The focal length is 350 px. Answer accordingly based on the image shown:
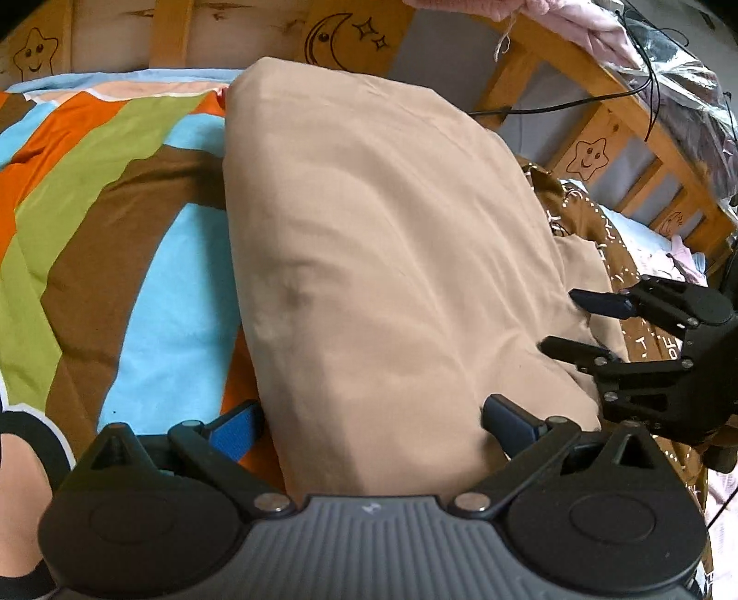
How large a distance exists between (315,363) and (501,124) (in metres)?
0.490

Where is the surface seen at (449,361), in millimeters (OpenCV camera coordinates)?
(30, 17, 130)

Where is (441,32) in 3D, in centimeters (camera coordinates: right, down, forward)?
(8.6, -35.9, 31.5)

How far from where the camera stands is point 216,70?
0.304 metres

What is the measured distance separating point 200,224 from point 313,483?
0.544ft

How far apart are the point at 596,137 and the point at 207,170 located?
59.9 centimetres

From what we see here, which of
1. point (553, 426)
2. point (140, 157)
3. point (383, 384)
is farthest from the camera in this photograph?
point (140, 157)

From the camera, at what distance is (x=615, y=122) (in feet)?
1.342

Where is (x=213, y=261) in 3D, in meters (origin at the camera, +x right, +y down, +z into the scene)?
(-0.091, -0.032, 0.179)

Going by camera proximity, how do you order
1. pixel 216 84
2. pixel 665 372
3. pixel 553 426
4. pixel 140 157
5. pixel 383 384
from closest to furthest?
1. pixel 553 426
2. pixel 383 384
3. pixel 665 372
4. pixel 140 157
5. pixel 216 84

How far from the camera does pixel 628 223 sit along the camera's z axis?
0.573m

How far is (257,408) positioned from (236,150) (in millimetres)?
128

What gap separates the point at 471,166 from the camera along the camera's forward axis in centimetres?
20.1

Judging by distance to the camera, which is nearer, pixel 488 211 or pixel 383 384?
pixel 383 384

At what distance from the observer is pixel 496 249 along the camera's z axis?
7.23 inches

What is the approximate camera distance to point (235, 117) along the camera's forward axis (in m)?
0.163

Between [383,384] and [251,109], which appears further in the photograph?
[251,109]

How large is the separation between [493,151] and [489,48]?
25.6 cm

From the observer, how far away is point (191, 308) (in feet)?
0.530

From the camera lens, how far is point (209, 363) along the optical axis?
0.154 m

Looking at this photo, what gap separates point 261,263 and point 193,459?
8.4 cm

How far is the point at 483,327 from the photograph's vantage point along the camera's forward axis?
6.29 inches

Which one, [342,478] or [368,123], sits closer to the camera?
[342,478]
